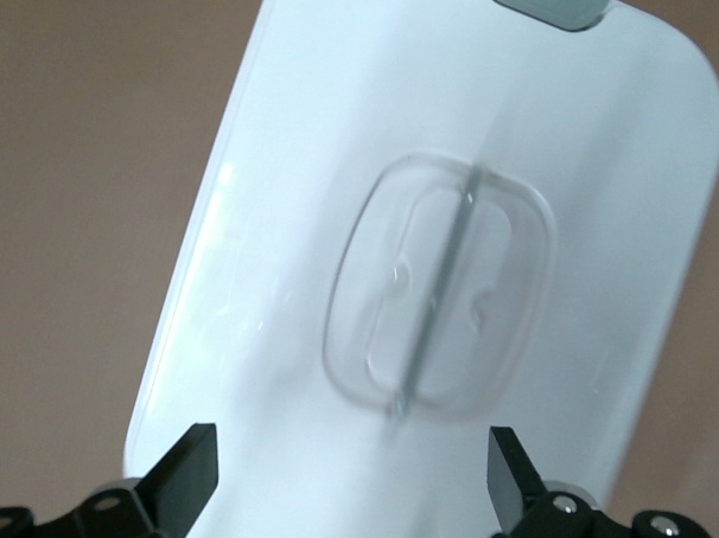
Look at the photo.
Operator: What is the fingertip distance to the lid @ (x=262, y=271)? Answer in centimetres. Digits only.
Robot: 10.4
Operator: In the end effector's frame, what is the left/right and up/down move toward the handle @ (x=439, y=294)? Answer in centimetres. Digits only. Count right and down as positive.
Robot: [4.0, -3.8]
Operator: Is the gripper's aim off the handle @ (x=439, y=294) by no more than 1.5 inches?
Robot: No
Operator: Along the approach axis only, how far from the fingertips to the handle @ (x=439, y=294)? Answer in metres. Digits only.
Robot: 0.085
